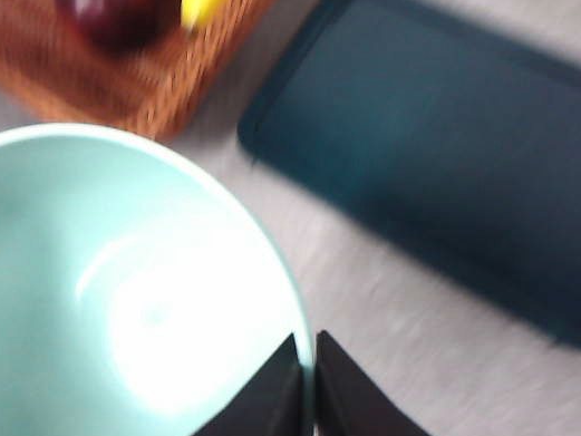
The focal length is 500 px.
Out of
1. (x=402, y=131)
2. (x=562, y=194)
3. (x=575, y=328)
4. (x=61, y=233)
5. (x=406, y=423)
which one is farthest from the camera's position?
(x=402, y=131)

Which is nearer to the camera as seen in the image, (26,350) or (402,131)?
(26,350)

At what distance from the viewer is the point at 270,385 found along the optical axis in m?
0.09

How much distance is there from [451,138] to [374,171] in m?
0.05

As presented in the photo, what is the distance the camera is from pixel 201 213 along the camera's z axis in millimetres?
147

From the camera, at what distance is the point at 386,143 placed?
32.7cm

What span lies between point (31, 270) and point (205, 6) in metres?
0.24

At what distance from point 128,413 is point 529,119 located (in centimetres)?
27.6

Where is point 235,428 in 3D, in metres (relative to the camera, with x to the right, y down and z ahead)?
(-0.009, 0.033, 0.079)

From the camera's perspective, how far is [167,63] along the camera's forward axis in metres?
0.38

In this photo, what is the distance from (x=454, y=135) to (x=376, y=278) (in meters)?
0.10

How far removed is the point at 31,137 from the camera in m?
0.12

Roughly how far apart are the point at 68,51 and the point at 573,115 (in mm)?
364

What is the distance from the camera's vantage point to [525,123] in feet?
1.01

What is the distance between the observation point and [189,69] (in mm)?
307

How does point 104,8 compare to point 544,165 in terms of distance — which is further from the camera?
point 104,8

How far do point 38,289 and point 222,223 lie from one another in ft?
0.21

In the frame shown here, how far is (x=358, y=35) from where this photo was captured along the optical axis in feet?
1.16

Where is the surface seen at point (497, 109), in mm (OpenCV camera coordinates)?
(131, -68, 315)

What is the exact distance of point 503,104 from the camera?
315 mm

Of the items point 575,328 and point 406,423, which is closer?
point 406,423

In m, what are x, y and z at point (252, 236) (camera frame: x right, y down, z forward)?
(-0.008, 0.004, 0.106)

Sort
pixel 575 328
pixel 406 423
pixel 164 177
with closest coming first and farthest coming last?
pixel 406 423, pixel 164 177, pixel 575 328
